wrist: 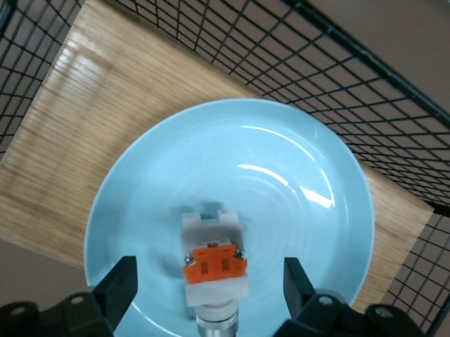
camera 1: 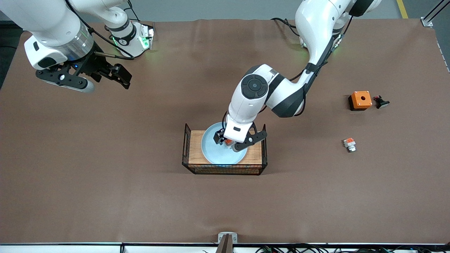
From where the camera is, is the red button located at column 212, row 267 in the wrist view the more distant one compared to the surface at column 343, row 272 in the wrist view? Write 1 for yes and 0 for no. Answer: 0
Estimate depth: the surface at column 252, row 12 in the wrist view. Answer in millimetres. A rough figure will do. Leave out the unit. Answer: 318
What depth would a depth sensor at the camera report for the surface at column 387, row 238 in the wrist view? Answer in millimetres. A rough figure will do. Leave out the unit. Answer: 215
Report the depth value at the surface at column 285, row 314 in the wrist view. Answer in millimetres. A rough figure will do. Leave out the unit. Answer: 202
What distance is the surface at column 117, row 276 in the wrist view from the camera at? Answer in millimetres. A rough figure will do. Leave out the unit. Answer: 127
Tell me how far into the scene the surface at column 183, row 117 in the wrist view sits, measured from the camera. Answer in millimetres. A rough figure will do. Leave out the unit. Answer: 152
